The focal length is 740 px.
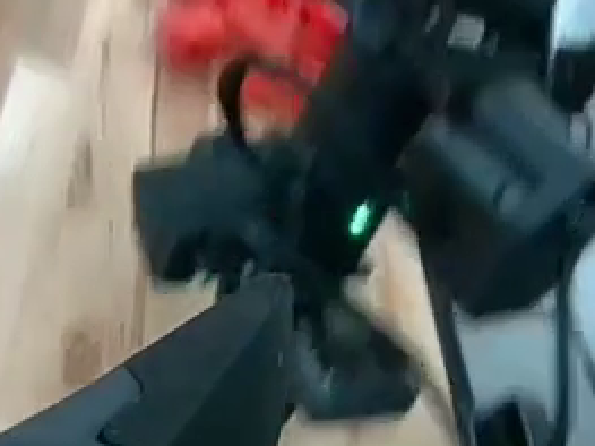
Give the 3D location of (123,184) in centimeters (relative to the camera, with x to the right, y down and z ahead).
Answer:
(-10.3, -2.4, 45.9)

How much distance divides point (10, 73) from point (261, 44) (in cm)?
18.6

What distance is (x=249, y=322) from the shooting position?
8.9 centimetres

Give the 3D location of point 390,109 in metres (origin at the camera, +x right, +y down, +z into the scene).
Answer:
(0.036, -0.043, 0.278)

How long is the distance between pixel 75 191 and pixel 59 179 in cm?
1.1

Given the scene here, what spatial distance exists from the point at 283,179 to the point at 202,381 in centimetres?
23.0

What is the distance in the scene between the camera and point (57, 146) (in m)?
0.450

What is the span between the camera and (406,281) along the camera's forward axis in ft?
1.813

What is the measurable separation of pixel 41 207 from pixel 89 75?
0.120 meters

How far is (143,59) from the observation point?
21.25 inches

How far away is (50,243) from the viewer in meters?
0.407

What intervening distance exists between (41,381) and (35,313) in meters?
0.036

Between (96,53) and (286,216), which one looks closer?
(286,216)

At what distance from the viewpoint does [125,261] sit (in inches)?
16.78

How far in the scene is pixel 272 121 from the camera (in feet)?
1.917

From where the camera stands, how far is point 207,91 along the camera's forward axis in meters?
0.558

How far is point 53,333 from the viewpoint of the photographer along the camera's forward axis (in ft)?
1.236

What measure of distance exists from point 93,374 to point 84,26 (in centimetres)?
26.4

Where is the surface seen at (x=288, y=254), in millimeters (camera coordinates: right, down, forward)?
(-3, 13, 301)
